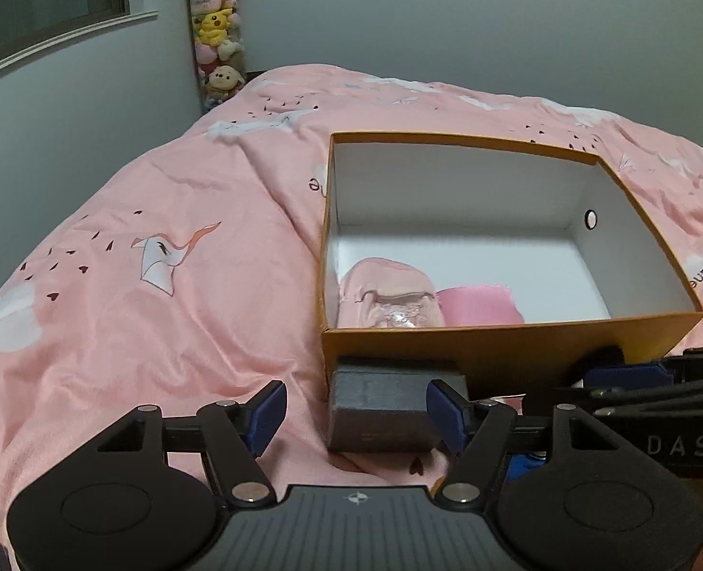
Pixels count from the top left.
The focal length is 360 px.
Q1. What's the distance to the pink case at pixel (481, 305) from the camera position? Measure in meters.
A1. ~0.272 meters

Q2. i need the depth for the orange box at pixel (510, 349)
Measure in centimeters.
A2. ~17.7 centimeters

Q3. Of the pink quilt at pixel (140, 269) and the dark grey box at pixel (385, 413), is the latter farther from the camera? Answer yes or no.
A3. no

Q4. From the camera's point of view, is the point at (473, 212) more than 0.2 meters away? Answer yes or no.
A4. yes

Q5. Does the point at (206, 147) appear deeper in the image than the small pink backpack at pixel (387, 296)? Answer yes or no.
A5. yes

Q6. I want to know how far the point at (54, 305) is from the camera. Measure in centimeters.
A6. ~22.0 centimeters

